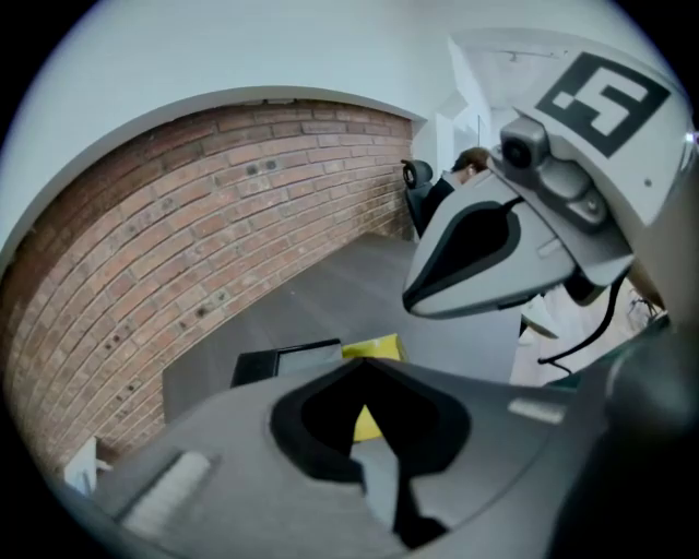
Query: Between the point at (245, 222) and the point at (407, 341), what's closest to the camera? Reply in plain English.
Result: In the depth comparison of the point at (245, 222) and the point at (407, 341), the closer one is the point at (407, 341).
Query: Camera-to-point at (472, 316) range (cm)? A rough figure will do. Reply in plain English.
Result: Measured from the camera, the point at (472, 316) is 41 cm away.
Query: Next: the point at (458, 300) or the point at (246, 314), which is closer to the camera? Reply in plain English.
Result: Of the point at (458, 300) and the point at (246, 314), the one in front from the camera's view is the point at (458, 300).
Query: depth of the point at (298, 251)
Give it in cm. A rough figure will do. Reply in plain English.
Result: The camera sees the point at (298, 251) at a depth of 69 cm.
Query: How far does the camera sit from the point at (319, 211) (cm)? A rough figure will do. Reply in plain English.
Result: The point at (319, 211) lies at roughly 69 cm from the camera.
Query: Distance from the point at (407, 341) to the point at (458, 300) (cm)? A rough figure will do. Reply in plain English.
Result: The distance from the point at (458, 300) to the point at (407, 341) is 35 cm.
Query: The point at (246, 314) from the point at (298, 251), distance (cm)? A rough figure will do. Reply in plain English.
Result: Between the point at (246, 314) and the point at (298, 251), the distance is 34 cm.
